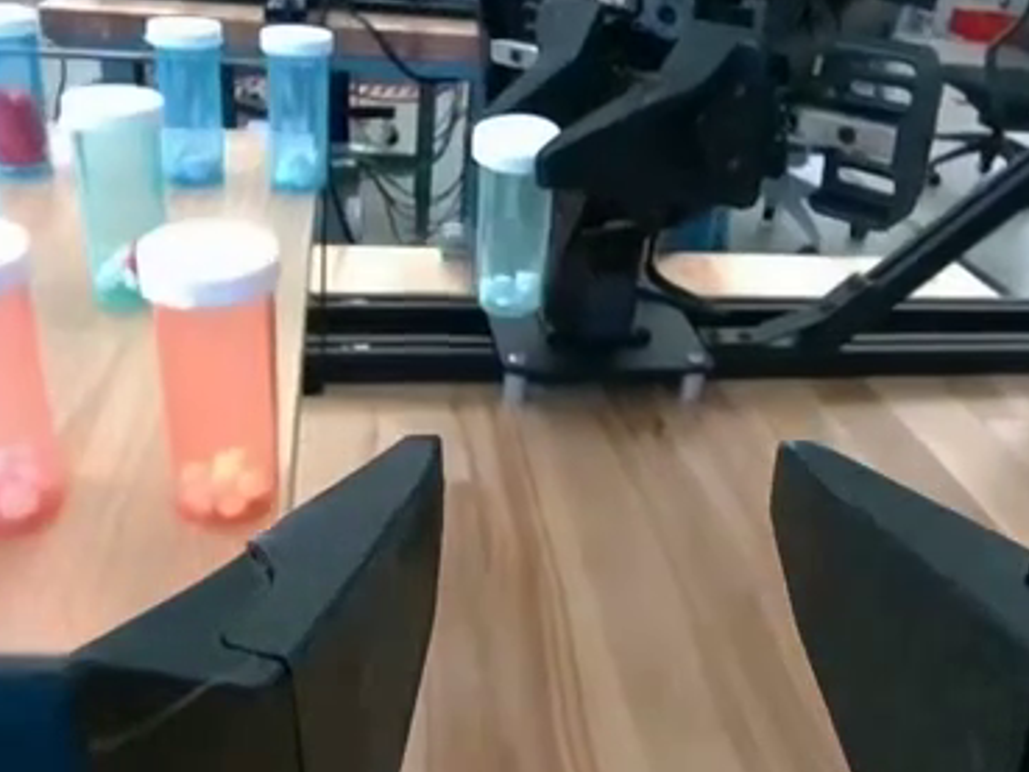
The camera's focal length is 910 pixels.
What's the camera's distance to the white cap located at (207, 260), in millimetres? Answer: 169 millimetres
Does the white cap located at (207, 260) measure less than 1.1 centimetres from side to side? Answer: No
